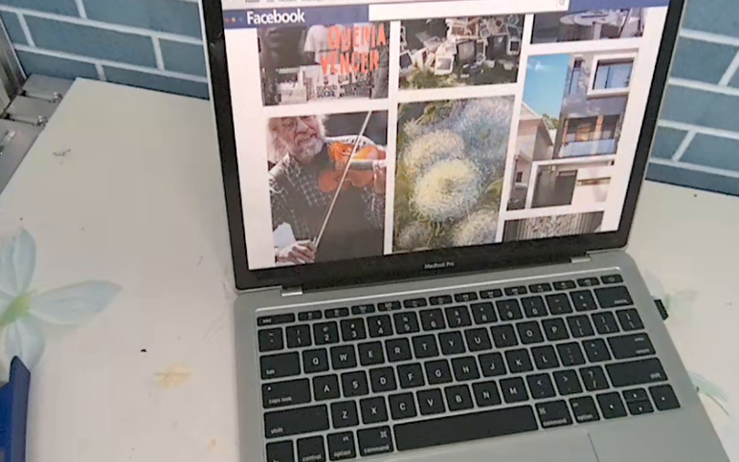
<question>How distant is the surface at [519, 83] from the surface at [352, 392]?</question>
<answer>21.9 cm</answer>
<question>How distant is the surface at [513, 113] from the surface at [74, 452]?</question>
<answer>34.3 cm</answer>
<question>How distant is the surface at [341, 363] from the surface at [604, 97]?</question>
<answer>24.5 cm</answer>
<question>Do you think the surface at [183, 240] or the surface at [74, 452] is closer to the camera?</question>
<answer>The surface at [74, 452]</answer>
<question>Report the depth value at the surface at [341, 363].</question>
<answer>44.2 cm</answer>
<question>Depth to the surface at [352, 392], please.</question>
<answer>43.1 cm</answer>
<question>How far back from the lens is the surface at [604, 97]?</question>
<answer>43.2 cm</answer>
